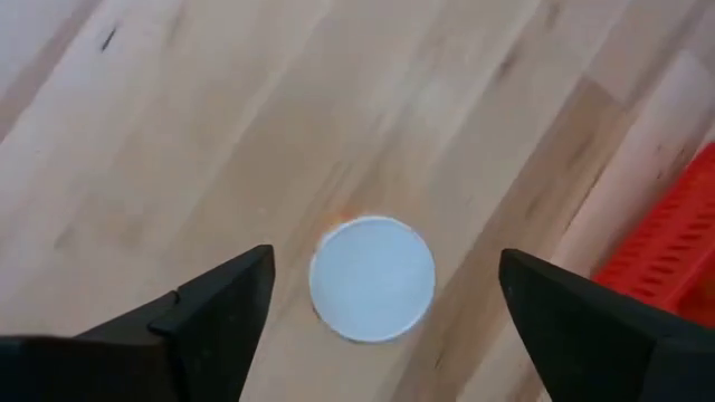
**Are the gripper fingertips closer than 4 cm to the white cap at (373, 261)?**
Yes.

